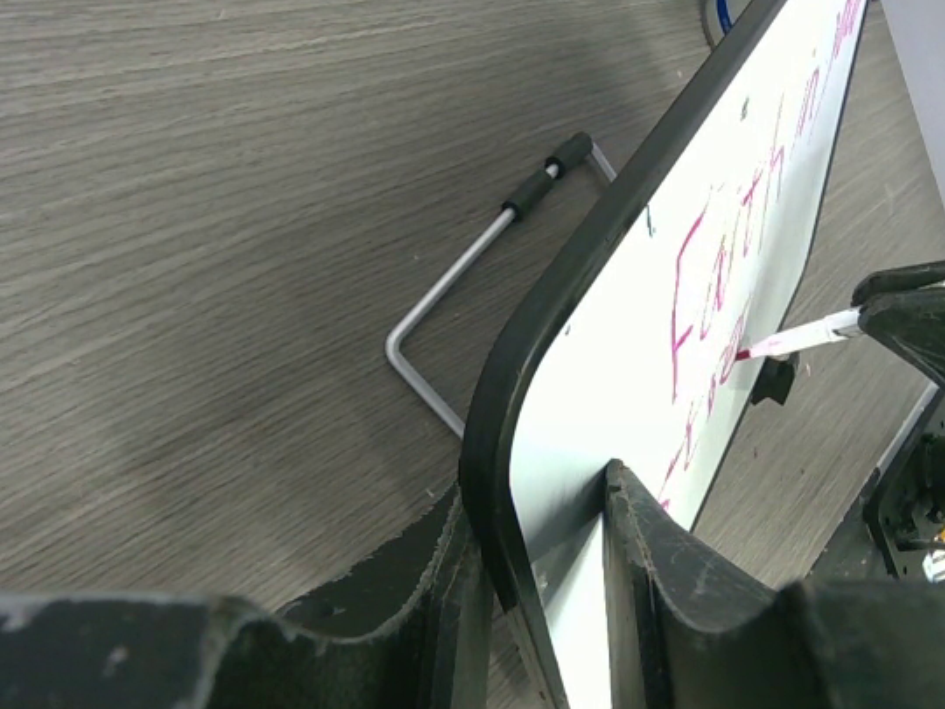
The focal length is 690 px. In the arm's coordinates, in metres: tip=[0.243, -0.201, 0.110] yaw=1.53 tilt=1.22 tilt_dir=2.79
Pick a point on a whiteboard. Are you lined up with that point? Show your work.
Whiteboard: at (613, 365)
Where the gripper would land, going straight down: (353, 504)
Offset right in the picture ≈ -0.007 m (measured in the arm's xy plane; from this camera angle, the point appears right of the landing spot)
Offset up in the picture ≈ 0.019 m
Picture right, in the arm's axes = (cos(yaw), sin(yaw)) = (cos(1.53), sin(1.53)) = (0.041, 0.999)
Picture up, in the arm's axes = (-sin(yaw), cos(yaw)) = (-0.999, 0.041)
Move = offset right × picture right + offset up × picture up = -0.007 × (0.041, 0.999) + 0.019 × (-0.999, 0.041) = (-0.019, -0.006) m
New position = tip + move = (0.243, -0.201) + (-0.019, -0.006) = (0.224, -0.207) m
Length of the move = √((-0.019)² + (-0.006)²) = 0.01992 m
Lined up (within 0.02 m)? 0.01992 < 0.02, so yes
